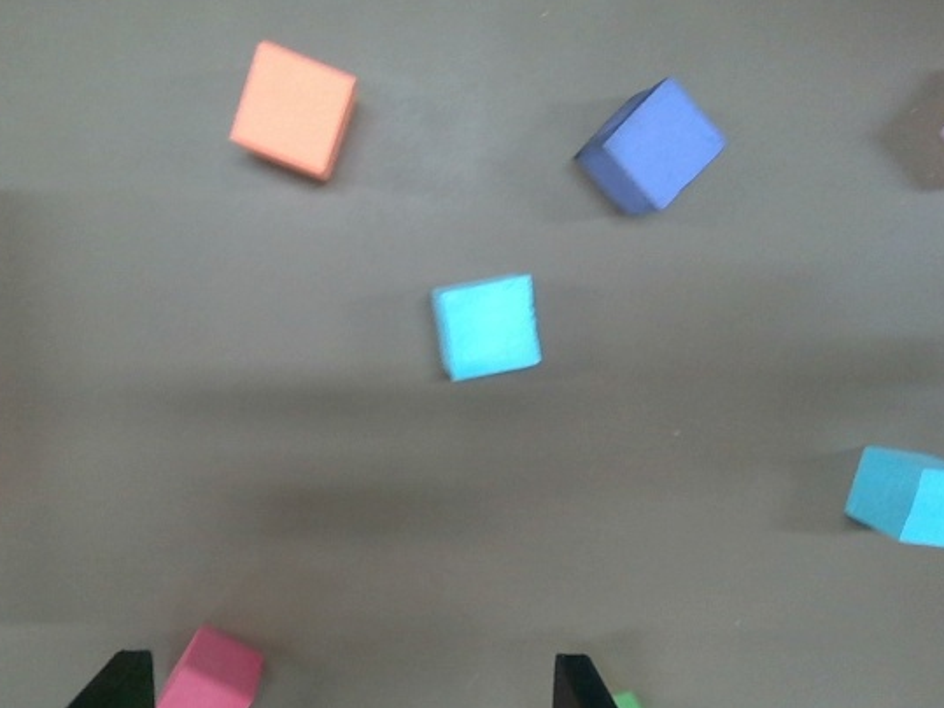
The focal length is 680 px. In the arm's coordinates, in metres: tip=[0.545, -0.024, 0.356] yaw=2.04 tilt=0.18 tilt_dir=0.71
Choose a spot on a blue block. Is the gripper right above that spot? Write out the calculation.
Blue block: at (661, 141)
Where the gripper would land: (364, 372)
Offset right in the picture ≈ 0.195 m
Offset up in the picture ≈ 0.156 m
Picture right, in the arm's axes = (cos(yaw), sin(yaw)) = (cos(2.04), sin(2.04)) = (-0.452, 0.892)
Picture up, in the arm's axes = (-sin(yaw), cos(yaw)) = (-0.892, -0.452)
Move = offset right × picture right + offset up × picture up = 0.195 × (-0.452, 0.892) + 0.156 × (-0.892, -0.452) = (-0.227, 0.103) m
New position = tip + move = (0.545, -0.024) + (-0.227, 0.103) = (0.318, 0.079) m
Length of the move = √((-0.227)² + 0.103²) = 0.249 m
Lined up (within 0.02 m)? 0.249 ≥ 0.02, so no
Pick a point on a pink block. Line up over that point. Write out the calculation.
Pink block: at (209, 693)
Where the gripper would land: (364, 372)
Offset right in the picture ≈ -0.124 m
Offset up in the picture ≈ -0.227 m
Picture right, in the arm's axes = (cos(yaw), sin(yaw)) = (cos(2.04), sin(2.04)) = (-0.452, 0.892)
Picture up, in the arm's axes = (-sin(yaw), cos(yaw)) = (-0.892, -0.452)
Move = offset right × picture right + offset up × picture up = -0.124 × (-0.452, 0.892) + (-0.227) × (-0.892, -0.452) = (0.259, -0.008) m
New position = tip + move = (0.545, -0.024) + (0.259, -0.008) = (0.804, -0.032) m
Length of the move = √(0.259² + (-0.008)²) = 0.259 m
Lined up before the move (within 0.02 m)? 0.259 ≥ 0.02, so no
